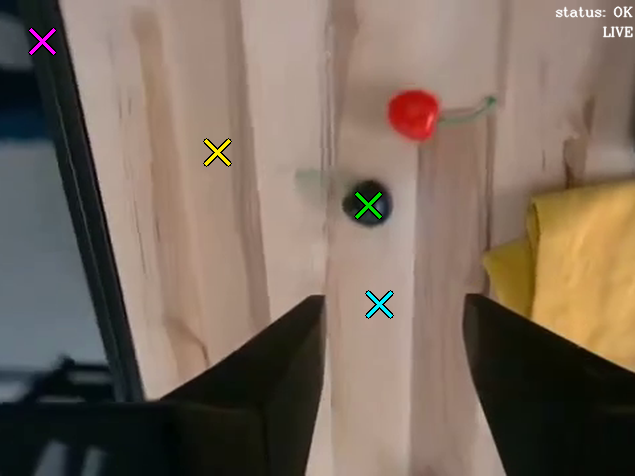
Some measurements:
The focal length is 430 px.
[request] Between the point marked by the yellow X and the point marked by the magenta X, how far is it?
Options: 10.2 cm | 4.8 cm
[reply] 10.2 cm
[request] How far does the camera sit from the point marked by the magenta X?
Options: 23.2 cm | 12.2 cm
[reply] 23.2 cm
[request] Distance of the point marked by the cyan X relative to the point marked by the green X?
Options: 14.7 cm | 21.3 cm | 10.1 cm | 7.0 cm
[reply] 7.0 cm
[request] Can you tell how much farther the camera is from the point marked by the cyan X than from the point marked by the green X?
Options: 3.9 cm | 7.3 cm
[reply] 3.9 cm
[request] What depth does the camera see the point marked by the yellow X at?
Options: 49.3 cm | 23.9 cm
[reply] 23.9 cm
